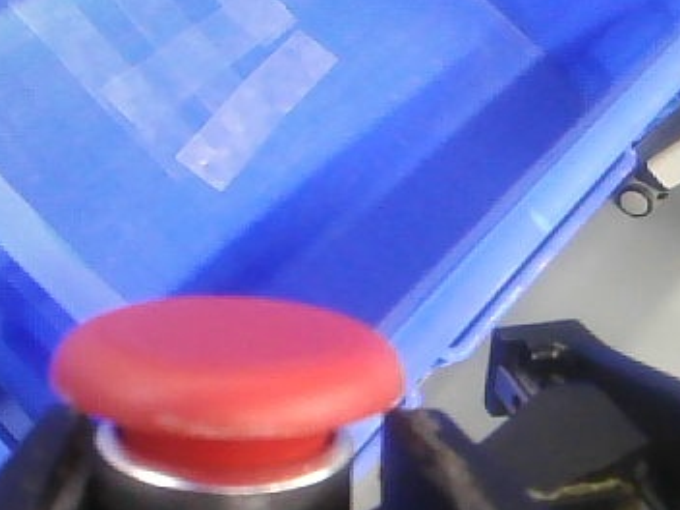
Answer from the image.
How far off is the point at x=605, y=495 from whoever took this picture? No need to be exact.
Looks like 175 millimeters.
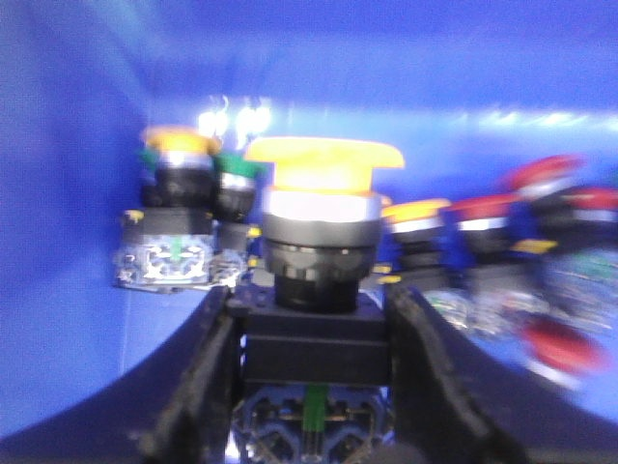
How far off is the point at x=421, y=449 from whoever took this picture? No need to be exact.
Looks like 80 millimeters.
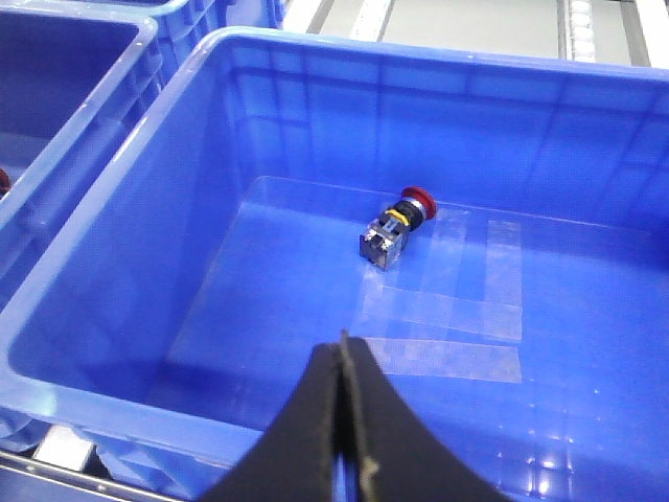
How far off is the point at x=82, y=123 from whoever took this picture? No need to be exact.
Looks like 355 millimeters.
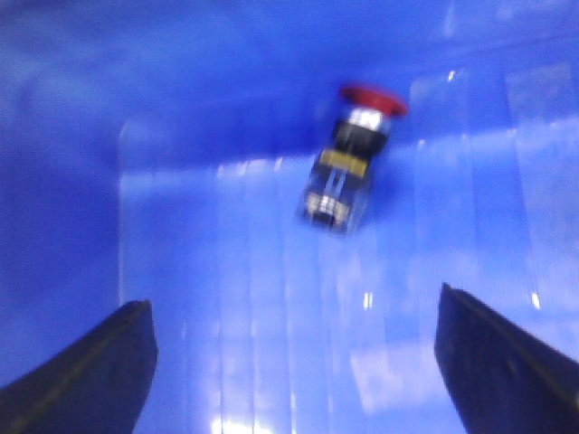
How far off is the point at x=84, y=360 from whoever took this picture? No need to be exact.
Looks like 84 millimeters.
